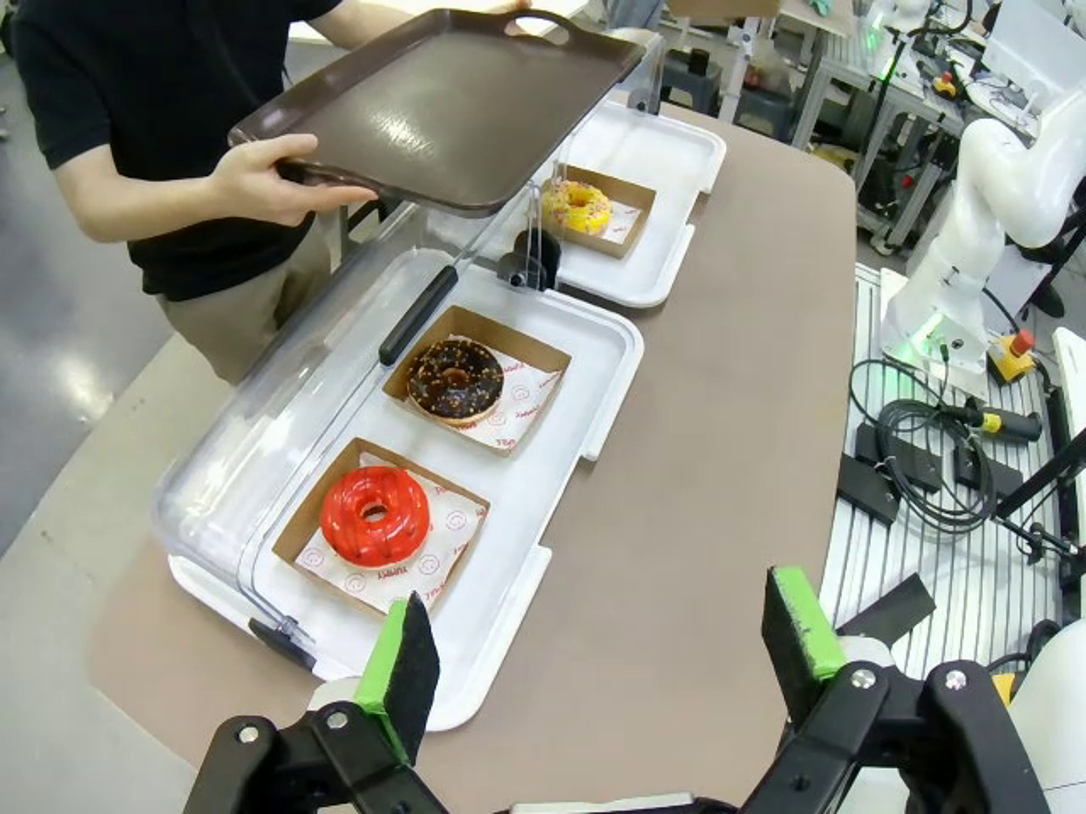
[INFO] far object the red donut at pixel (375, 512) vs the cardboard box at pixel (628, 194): cardboard box
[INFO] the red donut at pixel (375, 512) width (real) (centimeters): 9.1
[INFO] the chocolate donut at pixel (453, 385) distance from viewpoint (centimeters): 58.3
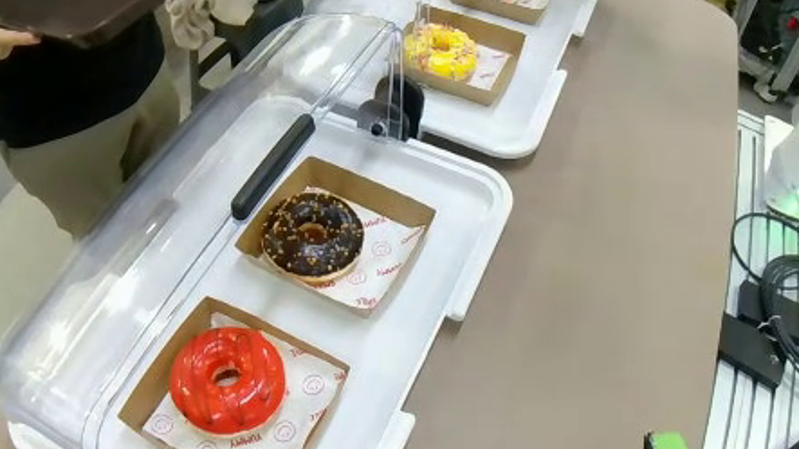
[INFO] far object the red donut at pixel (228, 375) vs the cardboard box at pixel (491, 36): cardboard box
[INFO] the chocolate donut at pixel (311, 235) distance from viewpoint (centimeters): 58.6
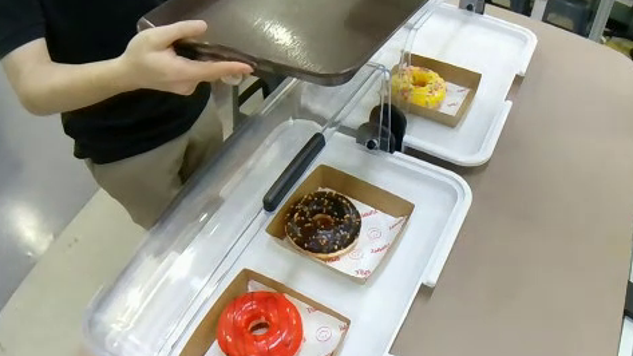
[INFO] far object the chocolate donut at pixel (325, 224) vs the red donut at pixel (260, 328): chocolate donut
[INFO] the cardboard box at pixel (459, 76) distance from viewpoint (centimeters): 79.9
